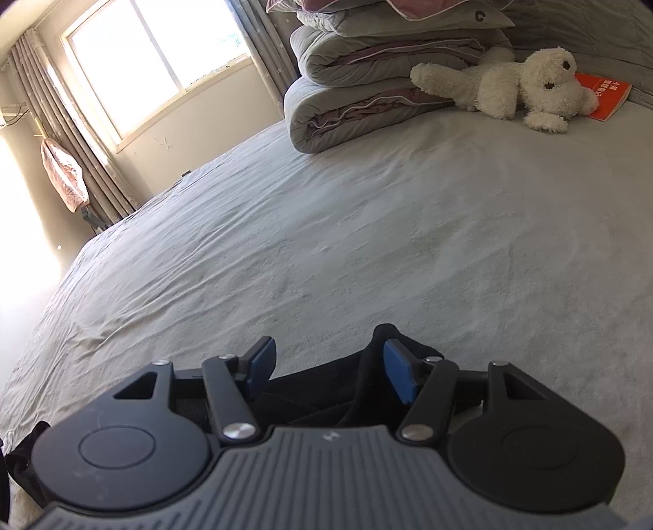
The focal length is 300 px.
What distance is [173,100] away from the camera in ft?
6.31

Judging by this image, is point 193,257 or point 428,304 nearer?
point 428,304

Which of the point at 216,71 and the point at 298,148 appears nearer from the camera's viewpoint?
the point at 298,148

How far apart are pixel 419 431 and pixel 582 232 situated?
0.854 feet

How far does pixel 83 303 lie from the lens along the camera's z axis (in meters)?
0.67

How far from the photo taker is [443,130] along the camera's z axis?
1.467ft

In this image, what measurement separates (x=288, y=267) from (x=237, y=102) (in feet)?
7.39

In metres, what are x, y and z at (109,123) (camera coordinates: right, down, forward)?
(-1.883, -1.269, 1.869)

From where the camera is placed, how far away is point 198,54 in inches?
71.52

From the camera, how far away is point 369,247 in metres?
0.31

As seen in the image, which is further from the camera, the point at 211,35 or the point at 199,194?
the point at 211,35

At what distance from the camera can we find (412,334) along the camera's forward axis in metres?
0.21

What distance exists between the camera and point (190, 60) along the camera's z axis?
1834 mm

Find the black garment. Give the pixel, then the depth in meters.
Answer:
(318, 396), 0.180 meters

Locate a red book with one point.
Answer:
(604, 96)

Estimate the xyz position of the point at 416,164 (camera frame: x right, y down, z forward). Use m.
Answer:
(0.122, -0.150, 0.397)

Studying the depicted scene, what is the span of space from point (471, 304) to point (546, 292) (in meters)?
0.06

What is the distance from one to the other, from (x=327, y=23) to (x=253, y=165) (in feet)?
1.50

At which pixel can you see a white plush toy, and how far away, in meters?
(510, 90), 0.359 meters

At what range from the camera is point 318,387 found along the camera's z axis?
186mm
